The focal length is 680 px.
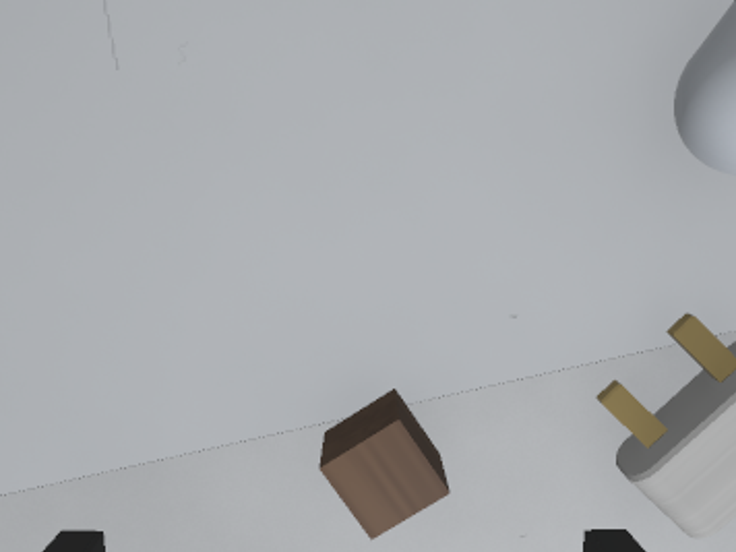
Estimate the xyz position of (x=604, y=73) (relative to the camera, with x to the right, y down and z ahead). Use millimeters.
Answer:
(53, -45, 155)

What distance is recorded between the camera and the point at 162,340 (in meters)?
0.165

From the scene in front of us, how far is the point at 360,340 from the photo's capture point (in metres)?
0.165

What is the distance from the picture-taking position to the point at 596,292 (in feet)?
0.536

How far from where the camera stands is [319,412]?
16.8 centimetres

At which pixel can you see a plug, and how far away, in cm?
(722, 428), 15.0 cm

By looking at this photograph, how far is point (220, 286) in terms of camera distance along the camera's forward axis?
16.3 centimetres

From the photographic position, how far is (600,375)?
0.546 ft

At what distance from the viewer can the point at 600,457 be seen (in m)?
0.170

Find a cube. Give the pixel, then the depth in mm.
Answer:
(383, 464), 148 mm

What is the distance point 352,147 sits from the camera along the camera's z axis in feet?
0.517

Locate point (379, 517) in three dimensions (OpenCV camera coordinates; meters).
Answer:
(0.003, 0.054, 0.150)

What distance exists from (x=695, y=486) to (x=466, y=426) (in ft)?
0.174
